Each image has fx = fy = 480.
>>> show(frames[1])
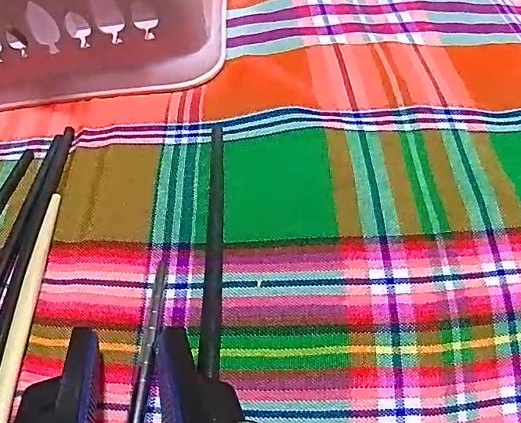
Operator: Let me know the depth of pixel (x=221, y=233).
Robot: 5.8 inches
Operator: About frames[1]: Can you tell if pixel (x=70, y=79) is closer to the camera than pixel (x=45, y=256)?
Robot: no
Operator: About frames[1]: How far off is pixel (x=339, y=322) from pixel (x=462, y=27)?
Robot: 6.1 inches
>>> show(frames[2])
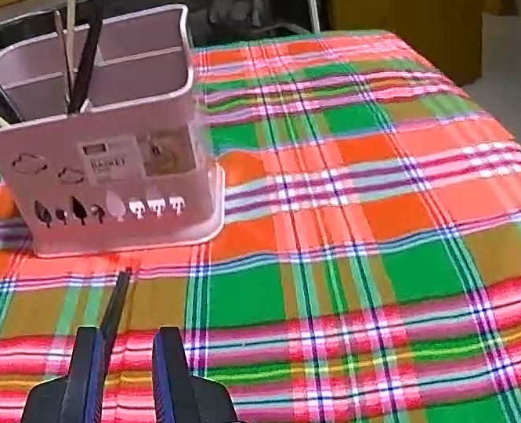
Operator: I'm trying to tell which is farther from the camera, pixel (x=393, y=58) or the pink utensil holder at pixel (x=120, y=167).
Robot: pixel (x=393, y=58)
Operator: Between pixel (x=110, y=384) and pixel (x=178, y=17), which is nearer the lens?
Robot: pixel (x=110, y=384)
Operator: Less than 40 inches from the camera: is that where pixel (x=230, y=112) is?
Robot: yes
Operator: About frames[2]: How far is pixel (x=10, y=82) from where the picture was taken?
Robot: 12.5 inches
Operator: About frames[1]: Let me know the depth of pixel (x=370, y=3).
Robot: 8.6 inches
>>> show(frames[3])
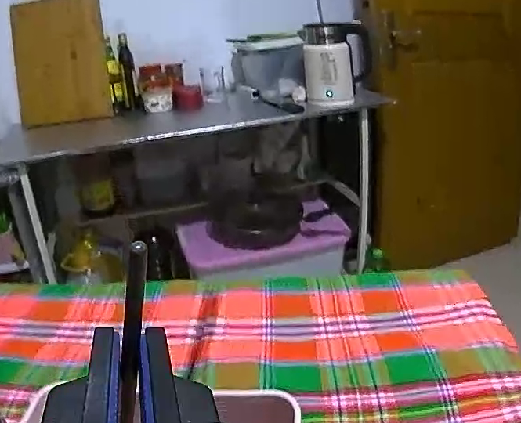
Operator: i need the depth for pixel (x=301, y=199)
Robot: 66.7 inches
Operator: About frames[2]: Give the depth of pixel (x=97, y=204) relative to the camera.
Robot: 12.3 inches
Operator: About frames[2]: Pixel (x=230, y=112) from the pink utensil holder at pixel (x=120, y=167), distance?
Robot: 7.6 inches
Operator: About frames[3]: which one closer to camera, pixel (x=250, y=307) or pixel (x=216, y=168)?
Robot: pixel (x=250, y=307)
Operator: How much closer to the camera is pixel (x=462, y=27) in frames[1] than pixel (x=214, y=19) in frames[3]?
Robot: 55.2 inches
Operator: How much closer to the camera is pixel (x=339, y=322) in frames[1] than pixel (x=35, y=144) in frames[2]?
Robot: 5.9 inches
